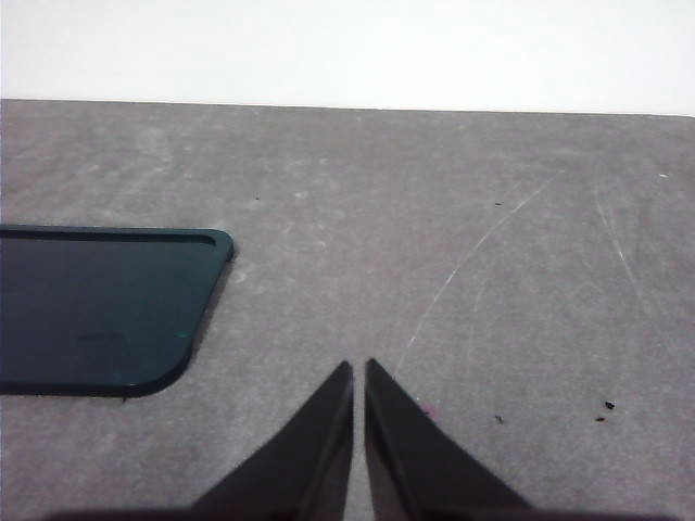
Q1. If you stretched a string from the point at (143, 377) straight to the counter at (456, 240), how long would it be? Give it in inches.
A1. approximately 9.8in

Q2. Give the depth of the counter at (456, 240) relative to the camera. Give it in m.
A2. approximately 0.397m

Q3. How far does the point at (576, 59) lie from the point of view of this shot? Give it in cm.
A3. approximately 62.9cm

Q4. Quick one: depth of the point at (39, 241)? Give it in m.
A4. approximately 0.377m

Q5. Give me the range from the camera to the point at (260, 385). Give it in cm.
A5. approximately 26.7cm

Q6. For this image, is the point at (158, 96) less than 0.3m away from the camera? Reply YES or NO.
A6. NO

